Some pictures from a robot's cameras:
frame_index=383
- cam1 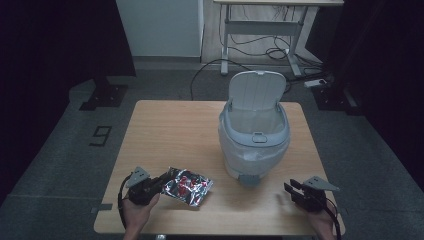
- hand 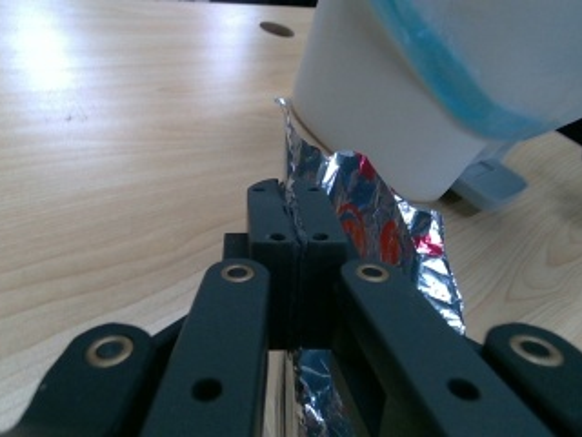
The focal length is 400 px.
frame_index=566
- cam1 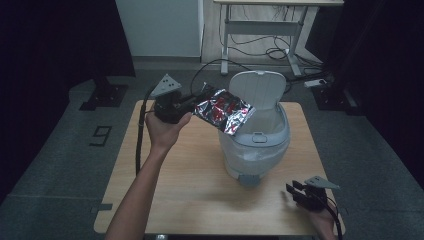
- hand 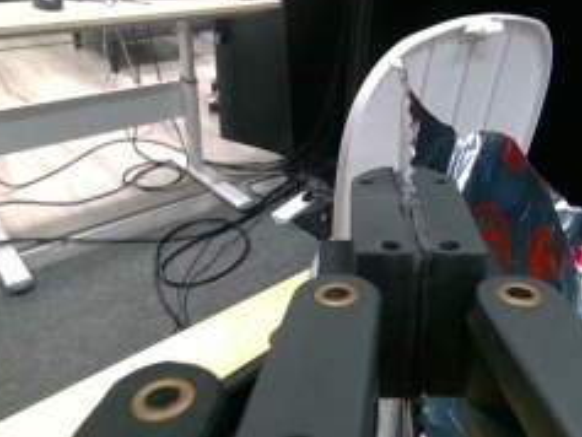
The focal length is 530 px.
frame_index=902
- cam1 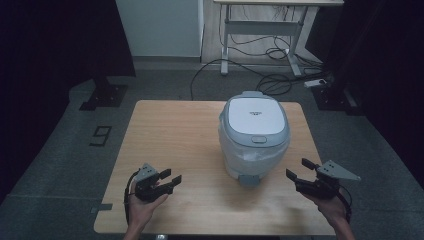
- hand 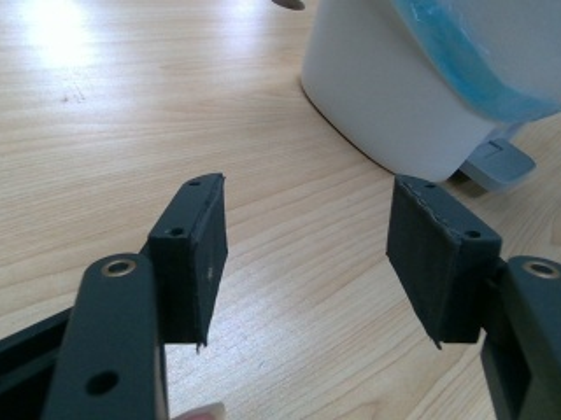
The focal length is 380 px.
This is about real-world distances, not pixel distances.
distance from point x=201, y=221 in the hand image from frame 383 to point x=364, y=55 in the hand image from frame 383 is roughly 16.4 centimetres
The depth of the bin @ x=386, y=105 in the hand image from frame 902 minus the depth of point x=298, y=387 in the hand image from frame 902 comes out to 9.9 centimetres.
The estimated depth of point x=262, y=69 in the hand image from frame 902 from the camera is 35.7 centimetres.
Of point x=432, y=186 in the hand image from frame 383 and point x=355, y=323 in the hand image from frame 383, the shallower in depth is point x=355, y=323 in the hand image from frame 383.
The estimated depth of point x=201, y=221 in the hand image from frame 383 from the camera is 23.9 centimetres.
